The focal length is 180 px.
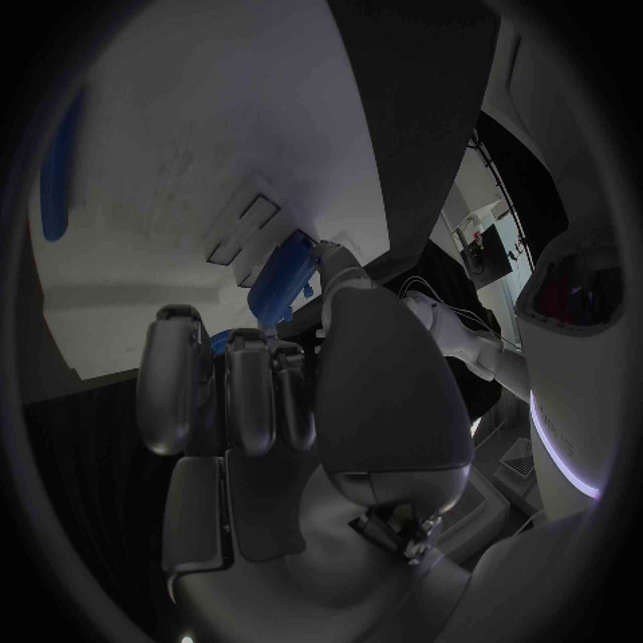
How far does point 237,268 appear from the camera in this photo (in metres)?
0.13

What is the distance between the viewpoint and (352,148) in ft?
0.30

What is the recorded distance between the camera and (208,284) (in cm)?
14.4

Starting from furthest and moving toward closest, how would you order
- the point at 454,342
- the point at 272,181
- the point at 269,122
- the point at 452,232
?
1. the point at 452,232
2. the point at 454,342
3. the point at 272,181
4. the point at 269,122

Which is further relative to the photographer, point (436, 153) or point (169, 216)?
point (436, 153)

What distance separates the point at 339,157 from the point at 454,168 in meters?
0.18

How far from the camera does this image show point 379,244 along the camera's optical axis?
26.2cm

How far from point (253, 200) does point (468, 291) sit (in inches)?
61.52

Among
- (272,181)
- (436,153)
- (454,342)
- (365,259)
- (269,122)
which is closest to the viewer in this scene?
(269,122)

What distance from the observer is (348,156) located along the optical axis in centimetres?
9.7

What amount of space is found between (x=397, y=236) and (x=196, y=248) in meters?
0.28

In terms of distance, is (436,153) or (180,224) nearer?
(180,224)

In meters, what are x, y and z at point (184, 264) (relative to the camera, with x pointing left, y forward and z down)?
(0.093, 0.105, -0.032)

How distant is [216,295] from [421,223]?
0.32m

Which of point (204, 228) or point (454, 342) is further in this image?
point (454, 342)

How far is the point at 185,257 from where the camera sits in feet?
0.33

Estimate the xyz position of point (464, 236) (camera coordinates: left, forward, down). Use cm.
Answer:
(-125.0, 115.5, -57.6)

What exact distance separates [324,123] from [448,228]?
1.65 metres

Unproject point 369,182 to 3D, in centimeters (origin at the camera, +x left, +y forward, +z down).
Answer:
(-4.3, 12.8, -9.1)

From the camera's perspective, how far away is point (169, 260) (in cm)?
9.3

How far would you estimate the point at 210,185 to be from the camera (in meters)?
0.07

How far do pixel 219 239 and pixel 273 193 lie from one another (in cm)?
4.1

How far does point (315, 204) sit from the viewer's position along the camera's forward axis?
125 mm
